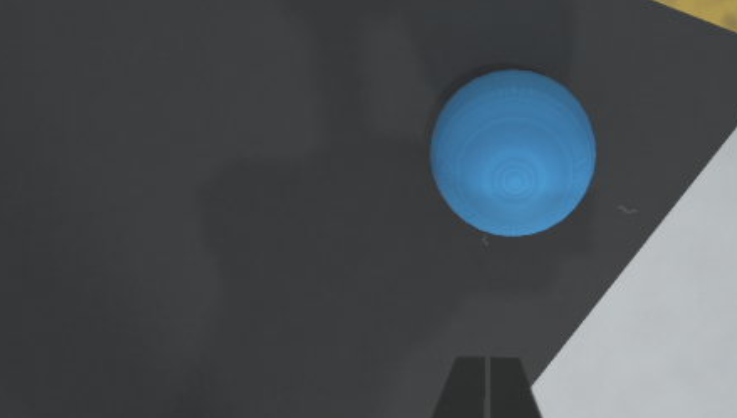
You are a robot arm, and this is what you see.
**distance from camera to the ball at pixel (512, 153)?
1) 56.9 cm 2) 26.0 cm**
2) 26.0 cm

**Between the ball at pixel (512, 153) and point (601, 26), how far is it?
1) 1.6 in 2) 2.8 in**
2) 2.8 in

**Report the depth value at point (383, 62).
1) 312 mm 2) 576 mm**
1) 312 mm

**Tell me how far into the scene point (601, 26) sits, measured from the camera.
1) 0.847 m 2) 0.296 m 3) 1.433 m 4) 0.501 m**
2) 0.296 m

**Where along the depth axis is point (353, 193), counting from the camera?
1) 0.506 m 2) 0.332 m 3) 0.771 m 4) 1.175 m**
2) 0.332 m

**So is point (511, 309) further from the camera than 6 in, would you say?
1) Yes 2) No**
1) Yes

